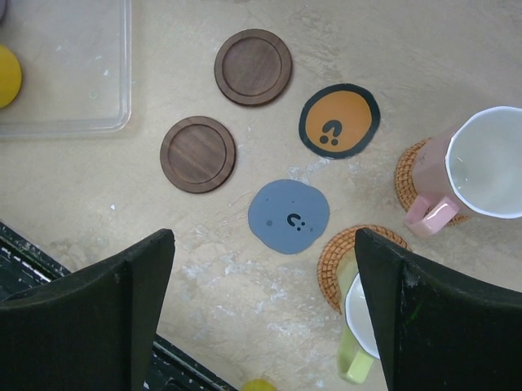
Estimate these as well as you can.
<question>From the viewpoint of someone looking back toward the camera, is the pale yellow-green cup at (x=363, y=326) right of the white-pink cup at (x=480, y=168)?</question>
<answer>yes</answer>
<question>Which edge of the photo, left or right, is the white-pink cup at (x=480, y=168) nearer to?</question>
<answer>right</answer>
